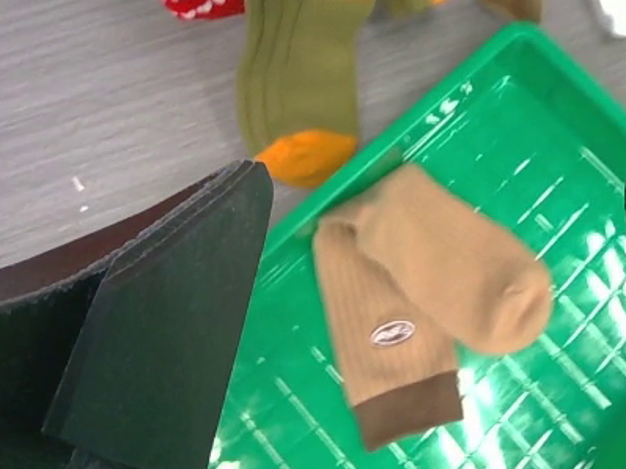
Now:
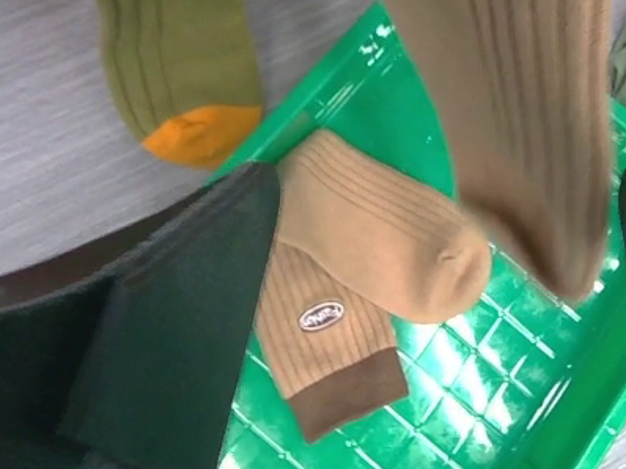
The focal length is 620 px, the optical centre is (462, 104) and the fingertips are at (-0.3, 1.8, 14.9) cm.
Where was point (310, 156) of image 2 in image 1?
[397, 186]
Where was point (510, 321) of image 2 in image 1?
[565, 364]
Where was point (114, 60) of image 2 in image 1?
[245, 81]
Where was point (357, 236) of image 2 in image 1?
[432, 263]
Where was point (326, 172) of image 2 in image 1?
[410, 202]
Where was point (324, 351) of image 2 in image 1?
[391, 367]
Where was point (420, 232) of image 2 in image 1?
[489, 266]
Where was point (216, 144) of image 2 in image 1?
[317, 164]
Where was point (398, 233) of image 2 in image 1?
[469, 265]
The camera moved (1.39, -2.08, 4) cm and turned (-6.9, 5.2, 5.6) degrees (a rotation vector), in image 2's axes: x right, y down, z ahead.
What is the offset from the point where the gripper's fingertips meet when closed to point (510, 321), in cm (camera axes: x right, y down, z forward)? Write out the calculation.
In image 1: (565, 364)
Lens distortion: small
With the camera's turn undone = (565, 364) rotated by (6.9, -5.2, -5.6) degrees = (525, 270)
Parallax in y = 270 - 321 = -51 px
Pixels from centre = 270 - 104 = 166 px
Depth = (focal length * move down - pixels from centre * move ahead) / parallax = (620 * (-2.08) - 166 * 4) / (-51) = (-1289.6 - 664) / (-51) = -1953.6 / (-51) = 38.3 cm
Right of the camera = (x - centre x) * depth / focal length = (510 - 462) * 38.3 / 620 = 3.0 cm
Down from the camera = (y - centre y) * depth / focal length = (321 - 104) * 38.3 / 620 = 13.4 cm
From the fingertips = (right, down, depth) - fingertips = (3.0, 13.4, 38.3) - (-0.3, 1.8, 14.9) = (3.3, 11.6, 23.4) cm
Would closing now pinch that exact spot? no
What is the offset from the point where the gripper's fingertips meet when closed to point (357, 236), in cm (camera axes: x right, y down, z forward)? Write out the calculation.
In image 1: (432, 263)
Lens distortion: small
With the camera's turn undone = (432, 263) rotated by (6.9, -5.2, -5.6) degrees = (388, 191)
Parallax in y = 191 - 236 = -45 px
Pixels from centre = 191 - 104 = 87 px
Depth = (focal length * move down - pixels from centre * move ahead) / parallax = (620 * (-2.08) - 87 * 4) / (-45) = (-1289.6 - 348) / (-45) = -1637.6 / (-45) = 36.4 cm
Right of the camera = (x - centre x) * depth / focal length = (357 - 462) * 36.4 / 620 = -6.2 cm
Down from the camera = (y - centre y) * depth / focal length = (236 - 104) * 36.4 / 620 = 7.7 cm
From the fingertips = (right, down, depth) - fingertips = (-6.2, 7.7, 36.4) - (-0.3, 1.8, 14.9) = (-5.9, 5.9, 21.5) cm
Would closing now pinch that exact spot? no
